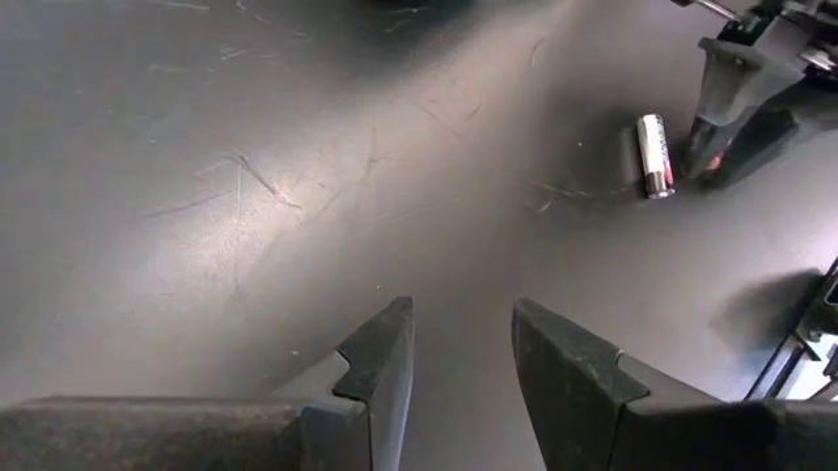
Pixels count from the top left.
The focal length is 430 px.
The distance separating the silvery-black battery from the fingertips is 215 mm.
